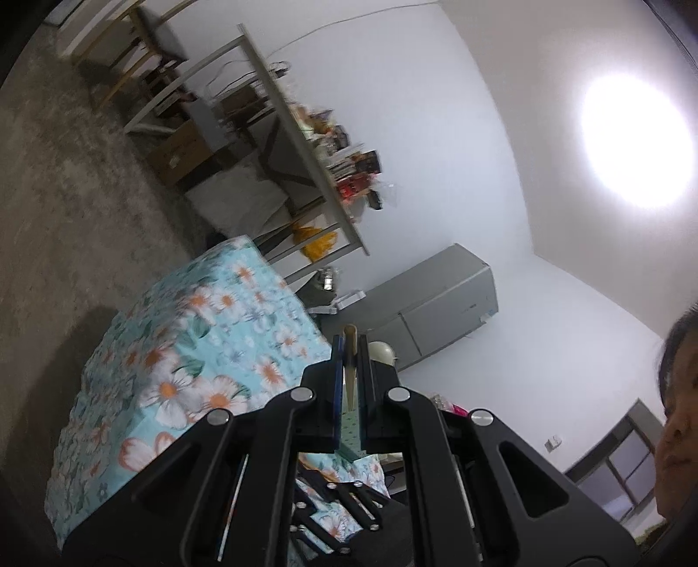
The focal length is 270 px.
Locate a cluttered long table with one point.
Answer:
(306, 131)

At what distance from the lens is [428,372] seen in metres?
2.36

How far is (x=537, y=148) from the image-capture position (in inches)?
80.66

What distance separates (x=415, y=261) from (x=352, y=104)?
1.63 m

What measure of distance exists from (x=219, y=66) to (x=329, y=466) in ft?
7.18

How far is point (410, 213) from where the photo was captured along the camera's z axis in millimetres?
2470

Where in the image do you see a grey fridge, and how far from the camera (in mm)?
(436, 305), 2163 mm

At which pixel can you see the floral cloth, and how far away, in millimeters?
[196,349], 241 millimeters

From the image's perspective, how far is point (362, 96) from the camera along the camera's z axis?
1984 mm

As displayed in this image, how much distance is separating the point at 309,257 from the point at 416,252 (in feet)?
3.70

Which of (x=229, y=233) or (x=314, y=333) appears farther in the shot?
(x=229, y=233)

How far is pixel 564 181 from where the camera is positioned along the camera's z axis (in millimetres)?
1911

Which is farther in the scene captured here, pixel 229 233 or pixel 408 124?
pixel 408 124

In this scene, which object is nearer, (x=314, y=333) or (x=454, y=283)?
(x=314, y=333)

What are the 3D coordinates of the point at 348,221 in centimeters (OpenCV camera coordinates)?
(-0.9, -22.9, 108.0)

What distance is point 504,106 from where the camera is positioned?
6.961 ft

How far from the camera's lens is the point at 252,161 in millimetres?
1350

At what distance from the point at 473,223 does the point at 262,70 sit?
8.097 feet

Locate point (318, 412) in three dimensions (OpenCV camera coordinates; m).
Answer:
(-0.010, 0.042, 0.075)

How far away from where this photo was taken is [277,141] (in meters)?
1.76
